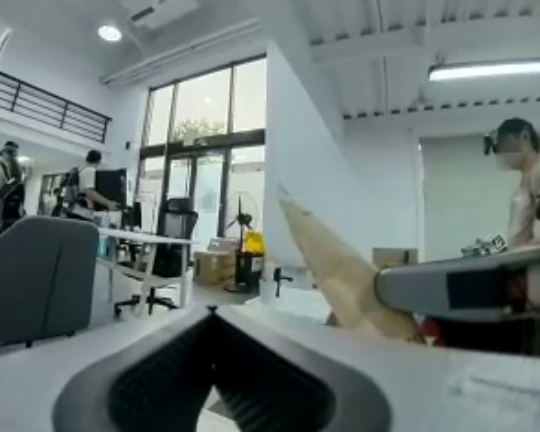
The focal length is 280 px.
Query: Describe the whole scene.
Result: This is a bright, high-ceilinged white room with tall dark-framed windows, desks, office chairs and a standing fan near some cardboard boxes. A few people stand at the left and right sides, and a railed upper level is visible at the upper left. In the foreground are dark gripper jaws over a white surface, with a pointed tan object and a grey and black device beyond them.
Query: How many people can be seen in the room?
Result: Three people
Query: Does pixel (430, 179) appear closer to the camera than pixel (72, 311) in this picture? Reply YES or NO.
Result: NO
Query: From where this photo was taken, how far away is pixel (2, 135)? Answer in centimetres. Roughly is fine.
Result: ~350 cm
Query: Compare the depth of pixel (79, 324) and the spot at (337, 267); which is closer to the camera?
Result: the spot at (337, 267)
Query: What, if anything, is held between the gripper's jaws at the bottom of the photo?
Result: Nothing appears to be held between the jaws.
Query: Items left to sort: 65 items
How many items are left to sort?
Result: 65 items
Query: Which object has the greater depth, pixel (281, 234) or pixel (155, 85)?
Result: pixel (155, 85)
